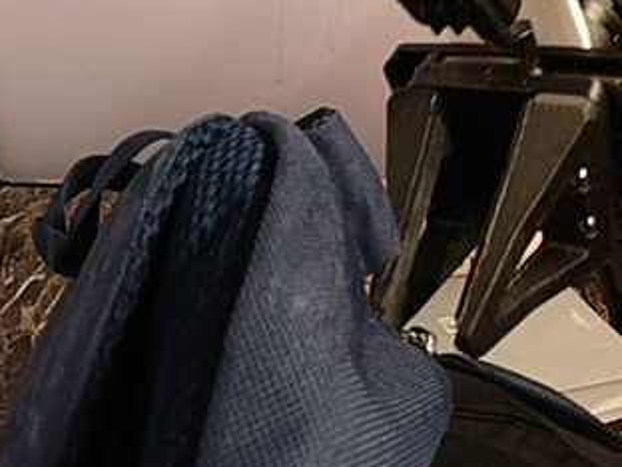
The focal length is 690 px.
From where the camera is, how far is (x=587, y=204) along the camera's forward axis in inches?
8.17

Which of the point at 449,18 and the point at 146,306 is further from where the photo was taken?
the point at 449,18

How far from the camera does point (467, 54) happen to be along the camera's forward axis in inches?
9.16

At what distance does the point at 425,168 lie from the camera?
216 millimetres

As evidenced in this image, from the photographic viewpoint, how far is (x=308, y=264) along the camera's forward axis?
0.10 meters

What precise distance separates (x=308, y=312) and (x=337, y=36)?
24.85 inches

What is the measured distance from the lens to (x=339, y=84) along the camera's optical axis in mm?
717

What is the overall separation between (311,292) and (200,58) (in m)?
0.67

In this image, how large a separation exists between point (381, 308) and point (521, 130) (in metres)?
0.07

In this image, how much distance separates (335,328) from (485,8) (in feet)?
0.42

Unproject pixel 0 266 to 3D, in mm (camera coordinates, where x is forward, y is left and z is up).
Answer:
(634, 308, -31)

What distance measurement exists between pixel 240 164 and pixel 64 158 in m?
0.78

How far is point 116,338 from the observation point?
9.2 cm

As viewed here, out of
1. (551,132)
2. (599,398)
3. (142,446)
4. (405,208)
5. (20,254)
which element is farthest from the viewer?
(20,254)

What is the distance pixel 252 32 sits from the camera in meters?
0.69

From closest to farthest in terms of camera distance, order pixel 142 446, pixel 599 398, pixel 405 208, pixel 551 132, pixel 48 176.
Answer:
pixel 142 446 → pixel 551 132 → pixel 405 208 → pixel 599 398 → pixel 48 176

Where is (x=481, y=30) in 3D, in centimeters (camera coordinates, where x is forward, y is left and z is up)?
(19.8, -5.3, 6.1)

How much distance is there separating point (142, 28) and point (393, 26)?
0.27 metres

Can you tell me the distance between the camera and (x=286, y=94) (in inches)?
28.79

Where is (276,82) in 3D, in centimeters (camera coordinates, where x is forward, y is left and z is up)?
(72.4, 3.5, 16.1)

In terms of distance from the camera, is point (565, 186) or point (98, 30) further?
point (98, 30)

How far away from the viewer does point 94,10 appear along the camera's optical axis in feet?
2.27

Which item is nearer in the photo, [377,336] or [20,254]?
[377,336]
